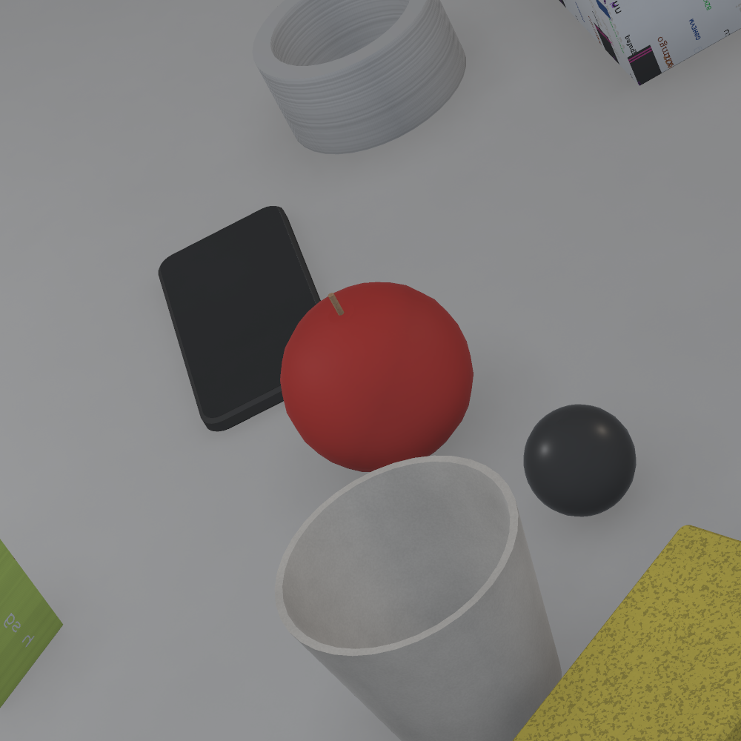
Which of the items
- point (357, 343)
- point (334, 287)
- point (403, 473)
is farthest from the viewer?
point (334, 287)

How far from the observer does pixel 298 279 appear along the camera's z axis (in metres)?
1.082

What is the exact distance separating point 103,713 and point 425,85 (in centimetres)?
37.1

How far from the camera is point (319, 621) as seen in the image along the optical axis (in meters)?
0.834

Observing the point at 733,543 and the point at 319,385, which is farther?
the point at 319,385

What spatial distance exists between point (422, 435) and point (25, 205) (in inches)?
15.52

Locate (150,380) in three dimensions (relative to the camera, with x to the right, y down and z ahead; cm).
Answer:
(-10.2, 0.5, 108.7)

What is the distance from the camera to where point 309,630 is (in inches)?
32.31

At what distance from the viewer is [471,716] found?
81.0 centimetres

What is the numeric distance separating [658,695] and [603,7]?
1.313 feet

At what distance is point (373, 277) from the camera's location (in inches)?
42.28

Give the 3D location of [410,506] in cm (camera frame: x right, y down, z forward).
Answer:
(1.4, 4.9, 85.0)

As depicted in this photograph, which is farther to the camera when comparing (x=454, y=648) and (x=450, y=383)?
(x=450, y=383)

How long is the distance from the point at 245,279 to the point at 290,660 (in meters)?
0.245

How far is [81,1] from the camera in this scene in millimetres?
1400

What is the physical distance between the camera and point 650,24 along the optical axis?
1082mm

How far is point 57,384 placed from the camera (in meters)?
1.115
